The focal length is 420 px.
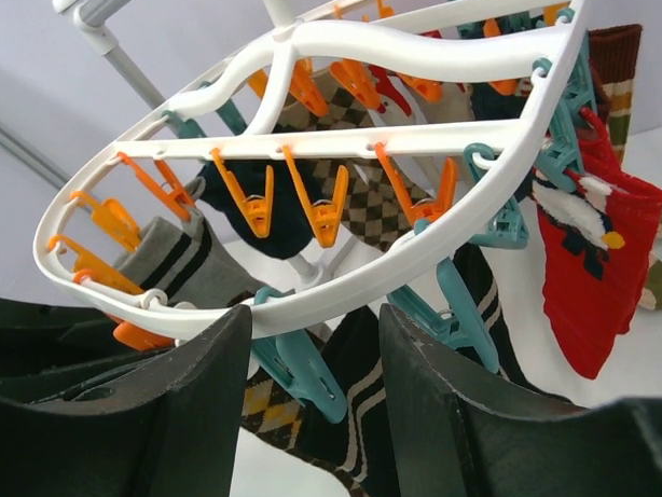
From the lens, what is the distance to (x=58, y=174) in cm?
90.1

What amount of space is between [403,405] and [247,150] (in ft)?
0.592

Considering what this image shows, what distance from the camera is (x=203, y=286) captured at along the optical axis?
29.2 cm

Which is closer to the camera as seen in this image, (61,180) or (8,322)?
(8,322)

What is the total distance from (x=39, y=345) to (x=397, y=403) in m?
0.224

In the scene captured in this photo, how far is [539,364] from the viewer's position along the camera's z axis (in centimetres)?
46.8

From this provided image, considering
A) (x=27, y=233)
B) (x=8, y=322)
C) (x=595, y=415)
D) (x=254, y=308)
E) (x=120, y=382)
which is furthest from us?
(x=27, y=233)

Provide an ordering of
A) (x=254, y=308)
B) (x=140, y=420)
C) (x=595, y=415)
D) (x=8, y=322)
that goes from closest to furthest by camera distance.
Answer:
1. (x=595, y=415)
2. (x=140, y=420)
3. (x=254, y=308)
4. (x=8, y=322)

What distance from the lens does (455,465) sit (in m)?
0.066

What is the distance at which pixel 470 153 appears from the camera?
17.6 cm

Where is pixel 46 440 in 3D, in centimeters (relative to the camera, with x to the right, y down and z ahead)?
(-3.0, 2.0, 4.4)

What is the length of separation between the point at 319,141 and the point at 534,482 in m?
0.188

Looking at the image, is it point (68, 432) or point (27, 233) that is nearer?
point (68, 432)

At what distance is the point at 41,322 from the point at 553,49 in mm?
300

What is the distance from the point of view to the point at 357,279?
0.522 feet

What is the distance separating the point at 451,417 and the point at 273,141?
0.637ft

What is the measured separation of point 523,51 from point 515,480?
0.199m

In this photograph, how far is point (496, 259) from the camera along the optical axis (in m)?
0.584

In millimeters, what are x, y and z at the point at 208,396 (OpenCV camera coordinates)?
(-27, 32, 93)

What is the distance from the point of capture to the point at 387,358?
5.18 inches

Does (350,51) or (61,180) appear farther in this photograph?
(61,180)

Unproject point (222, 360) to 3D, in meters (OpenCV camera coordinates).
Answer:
(-0.027, 0.028, 0.106)

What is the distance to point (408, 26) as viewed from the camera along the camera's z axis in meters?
0.290
